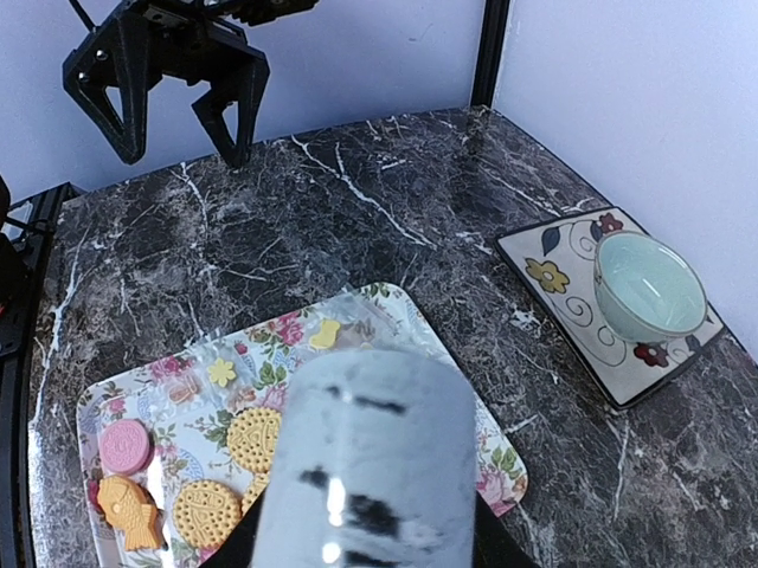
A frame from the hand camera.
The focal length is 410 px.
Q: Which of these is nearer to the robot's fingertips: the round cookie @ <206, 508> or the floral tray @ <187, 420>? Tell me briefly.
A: The answer is the round cookie.
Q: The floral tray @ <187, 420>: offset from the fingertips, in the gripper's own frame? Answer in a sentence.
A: You'd move 0.137 m to the left, 0.124 m down and 0.141 m forward.
